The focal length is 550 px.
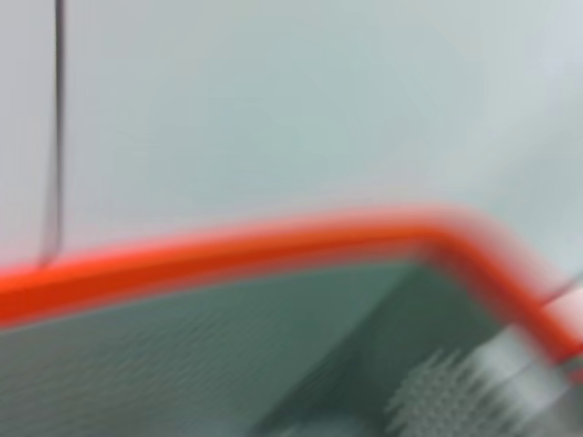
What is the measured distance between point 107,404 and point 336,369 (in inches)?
6.72

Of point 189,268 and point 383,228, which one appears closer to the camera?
point 189,268

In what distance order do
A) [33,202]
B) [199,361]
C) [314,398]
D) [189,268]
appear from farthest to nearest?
[314,398] → [199,361] → [189,268] → [33,202]

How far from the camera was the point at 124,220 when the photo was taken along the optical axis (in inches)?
10.28

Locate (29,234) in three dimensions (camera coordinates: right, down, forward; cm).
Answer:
(-11.0, 0.5, 24.1)

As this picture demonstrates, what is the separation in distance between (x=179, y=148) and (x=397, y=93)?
13.0cm

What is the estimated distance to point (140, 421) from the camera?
0.343 metres

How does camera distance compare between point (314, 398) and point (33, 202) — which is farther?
point (314, 398)

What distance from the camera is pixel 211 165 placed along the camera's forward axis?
26.9 centimetres

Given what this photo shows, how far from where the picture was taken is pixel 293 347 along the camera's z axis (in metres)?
0.383

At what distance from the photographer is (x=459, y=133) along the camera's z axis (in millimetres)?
370

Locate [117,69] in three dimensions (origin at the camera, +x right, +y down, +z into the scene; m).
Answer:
(-0.065, -0.059, 0.214)

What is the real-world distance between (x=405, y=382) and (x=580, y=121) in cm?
26.3

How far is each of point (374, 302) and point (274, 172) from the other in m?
0.143

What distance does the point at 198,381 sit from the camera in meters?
0.350

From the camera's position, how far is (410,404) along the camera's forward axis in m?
0.399

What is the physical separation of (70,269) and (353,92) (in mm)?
165

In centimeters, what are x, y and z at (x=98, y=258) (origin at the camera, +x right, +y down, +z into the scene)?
(-8.9, 1.7, 26.5)

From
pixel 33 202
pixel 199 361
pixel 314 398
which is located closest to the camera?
pixel 33 202

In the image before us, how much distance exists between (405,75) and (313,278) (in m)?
0.132

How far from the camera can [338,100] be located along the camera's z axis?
28.8 centimetres

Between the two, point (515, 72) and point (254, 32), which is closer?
point (254, 32)

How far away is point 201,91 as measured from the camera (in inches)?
9.47
